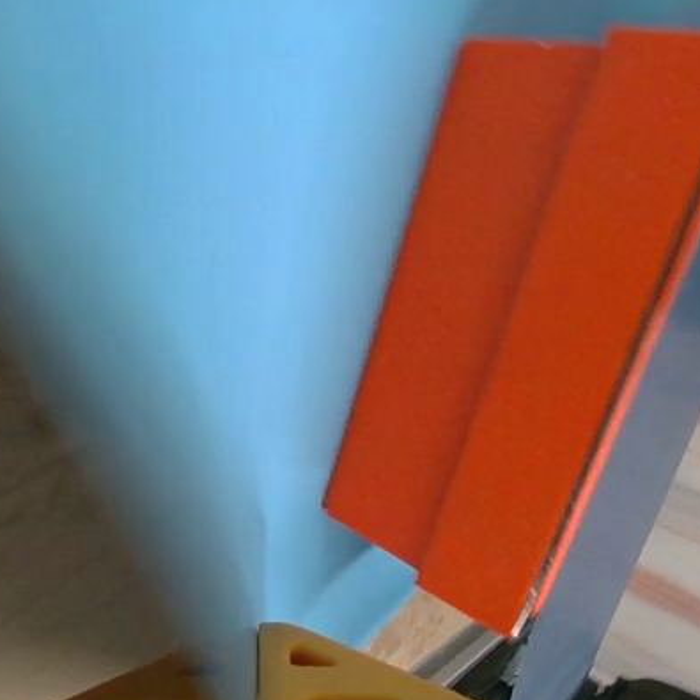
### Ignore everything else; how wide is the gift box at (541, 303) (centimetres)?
About 7.0 cm, judging by the image.

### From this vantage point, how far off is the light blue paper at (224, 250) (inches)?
Approximately 5.9 in.

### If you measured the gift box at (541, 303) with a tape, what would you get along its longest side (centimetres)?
Roughly 14.6 cm at its longest.

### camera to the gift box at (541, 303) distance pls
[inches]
The gift box at (541, 303) sits about 6.8 in away.

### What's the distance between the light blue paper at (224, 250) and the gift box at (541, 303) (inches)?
I get 3.2 in.

